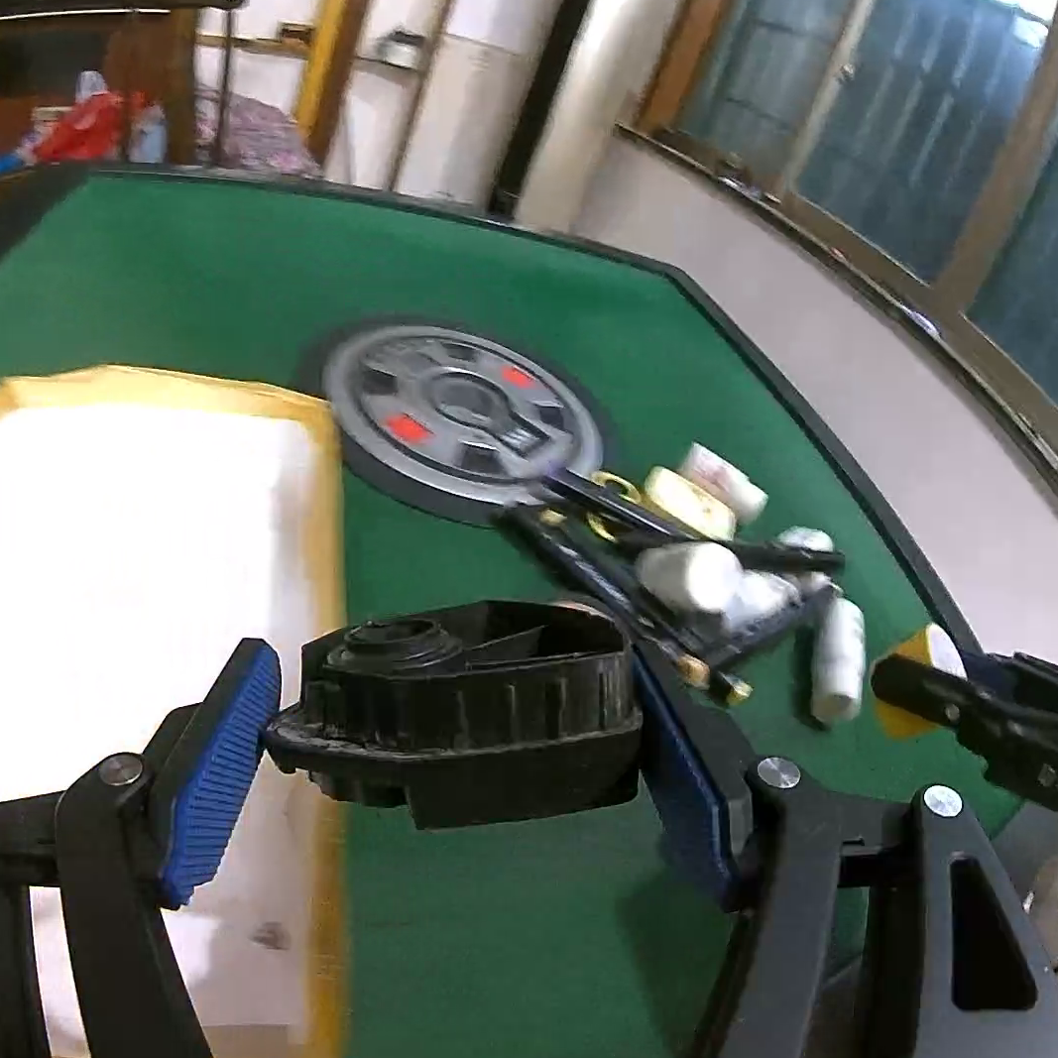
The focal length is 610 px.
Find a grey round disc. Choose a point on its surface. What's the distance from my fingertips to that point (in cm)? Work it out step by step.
Where the fingertips would meet: at (445, 645), depth ≈ 13.1 cm
Grey round disc: at (461, 423), depth ≈ 39.4 cm
Ahead = object depth - fingertip depth = 39.4 - 13.1 = 26.3 cm
Right of the fingertips ≈ 1.0 cm
Down from the fingertips ≈ -7.6 cm
Straight-line distance = sqrt(ahead^2 + right^2 + down^2) = sqrt(26.3^2 + 1.0^2 + (-7.6)^2) = 27.4 cm
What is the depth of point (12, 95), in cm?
143.0
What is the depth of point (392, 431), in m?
0.368
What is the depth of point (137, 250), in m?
0.456
